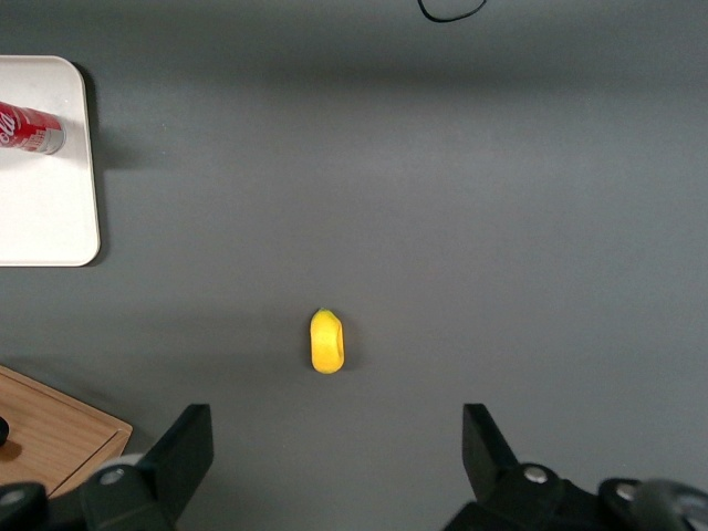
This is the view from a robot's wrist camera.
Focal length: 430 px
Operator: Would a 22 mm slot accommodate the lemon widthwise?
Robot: no
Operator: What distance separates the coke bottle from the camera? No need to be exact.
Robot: 494 mm
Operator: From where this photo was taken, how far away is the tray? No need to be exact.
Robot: 567 mm
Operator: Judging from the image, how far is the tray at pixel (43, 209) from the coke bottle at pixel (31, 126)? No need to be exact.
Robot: 121 mm
